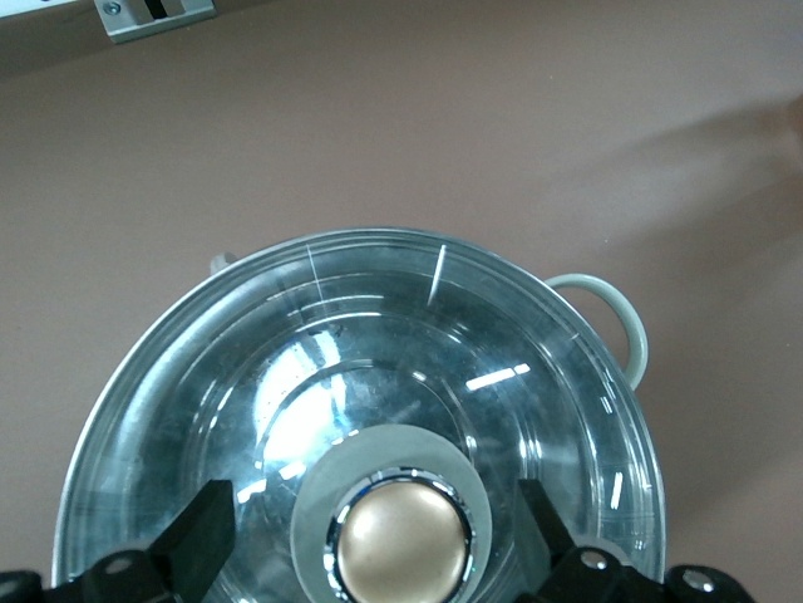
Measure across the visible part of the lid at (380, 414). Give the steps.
Actual span ≈ 20.1 cm
Opposite edges: (91, 416), (641, 414)
Span in pixels = √((641 − 91)² + (416 − 414)²) = 550 px
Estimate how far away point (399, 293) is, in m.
0.204
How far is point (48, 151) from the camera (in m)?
0.349
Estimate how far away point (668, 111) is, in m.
0.421
